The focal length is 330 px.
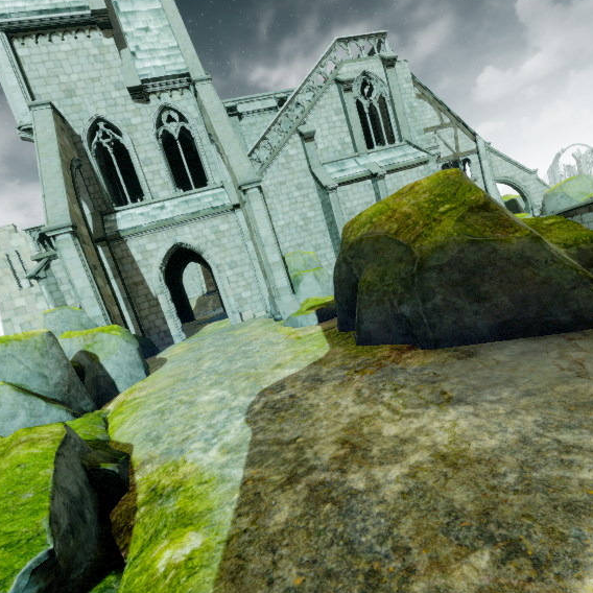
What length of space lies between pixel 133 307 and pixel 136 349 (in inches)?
240

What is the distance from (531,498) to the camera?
245cm

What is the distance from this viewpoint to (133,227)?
641 inches

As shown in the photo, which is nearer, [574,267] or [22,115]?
[574,267]

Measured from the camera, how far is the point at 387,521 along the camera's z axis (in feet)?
8.73

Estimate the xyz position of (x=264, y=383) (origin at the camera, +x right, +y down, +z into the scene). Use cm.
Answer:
(-66, 183, 694)

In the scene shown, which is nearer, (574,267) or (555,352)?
(555,352)

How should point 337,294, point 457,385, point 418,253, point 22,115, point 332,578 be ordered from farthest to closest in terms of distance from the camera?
1. point 22,115
2. point 337,294
3. point 418,253
4. point 457,385
5. point 332,578

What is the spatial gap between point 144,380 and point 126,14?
19435mm

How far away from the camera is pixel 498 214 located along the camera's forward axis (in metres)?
6.42

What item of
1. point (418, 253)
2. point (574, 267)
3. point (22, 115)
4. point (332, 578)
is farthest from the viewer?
point (22, 115)

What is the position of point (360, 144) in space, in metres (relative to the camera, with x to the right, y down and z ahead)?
(3.87, -9.06, 20.29)

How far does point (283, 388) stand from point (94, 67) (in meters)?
18.7

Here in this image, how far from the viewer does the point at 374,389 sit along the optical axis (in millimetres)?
5090

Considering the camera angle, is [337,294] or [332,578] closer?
[332,578]

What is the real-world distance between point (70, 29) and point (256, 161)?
9.90 meters

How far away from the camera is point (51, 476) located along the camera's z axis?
11.8 feet

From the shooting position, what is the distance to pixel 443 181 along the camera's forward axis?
26.8 feet

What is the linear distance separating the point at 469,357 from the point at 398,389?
4.41 feet

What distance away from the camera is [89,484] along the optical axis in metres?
4.39

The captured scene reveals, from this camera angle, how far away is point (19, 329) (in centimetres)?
3565

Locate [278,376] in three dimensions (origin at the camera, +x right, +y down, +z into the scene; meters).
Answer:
(-0.39, 1.73, 7.13)

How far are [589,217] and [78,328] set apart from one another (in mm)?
23998
